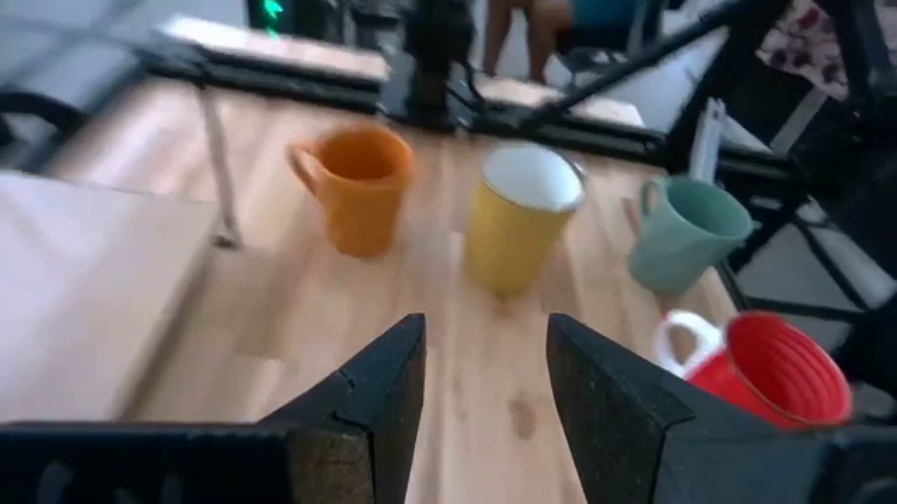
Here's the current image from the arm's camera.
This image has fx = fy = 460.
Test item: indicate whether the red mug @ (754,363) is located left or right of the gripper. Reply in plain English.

Measured against the claw, the red mug @ (754,363) lies right.

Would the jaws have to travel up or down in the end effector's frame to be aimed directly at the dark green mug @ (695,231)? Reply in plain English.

To aim directly at the dark green mug @ (695,231), the end effector must shift, in its own frame, down.

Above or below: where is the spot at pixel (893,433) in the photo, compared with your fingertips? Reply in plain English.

In the photo, the spot at pixel (893,433) is below the fingertips.

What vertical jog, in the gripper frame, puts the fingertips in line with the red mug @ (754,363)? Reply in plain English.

Measured in the wrist cam image, the red mug @ (754,363)'s vertical distance from the end effector's aim line is 14.9 cm down.

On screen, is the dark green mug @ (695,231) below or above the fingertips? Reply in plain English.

In the 2D image, the dark green mug @ (695,231) is above the fingertips.

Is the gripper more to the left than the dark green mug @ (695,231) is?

Yes

